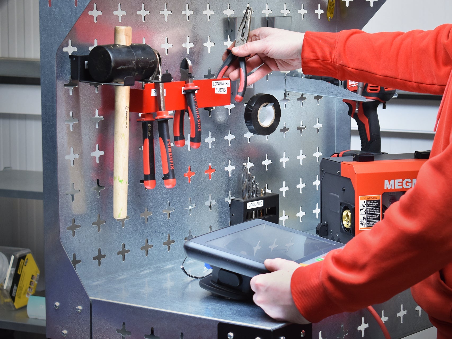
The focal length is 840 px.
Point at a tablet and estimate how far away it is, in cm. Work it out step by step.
Pixel: (256, 246)
Endpoints: (185, 248), (342, 244)
Size in the image = √((342 − 185)² + (248 − 244)²) = 157 px
True size ≈ 26.9 cm
Distance from the camera = focal length × true size ÷ size in the image = 840 × 26.9 ÷ 157 = 143.9 cm
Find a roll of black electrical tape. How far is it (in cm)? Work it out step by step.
Pixel: (262, 114)
Endpoints: (260, 134), (265, 94)
Size in the image = √((265 − 260)² + (134 − 94)²) = 40 px
True size ≈ 8.3 cm
Distance from the camera = focal length × true size ÷ size in the image = 840 × 8.3 ÷ 40 = 174.3 cm
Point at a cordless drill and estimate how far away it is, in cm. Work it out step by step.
Pixel: (367, 115)
Endpoints: (364, 151), (369, 84)
Size in the image = √((369 − 364)² + (151 − 84)²) = 67 px
True size ≈ 15.0 cm
Distance from the camera = focal length × true size ÷ size in the image = 840 × 15.0 ÷ 67 = 188.1 cm
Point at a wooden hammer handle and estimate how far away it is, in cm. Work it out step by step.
Pixel: (121, 135)
Endpoints: (119, 219), (124, 26)
Size in the image = √((124 − 119)² + (219 − 26)²) = 193 px
True size ≈ 32.9 cm
Distance from the camera = focal length × true size ÷ size in the image = 840 × 32.9 ÷ 193 = 143.2 cm
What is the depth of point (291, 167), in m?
1.840
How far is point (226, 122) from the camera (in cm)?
169.1
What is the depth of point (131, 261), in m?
1.561
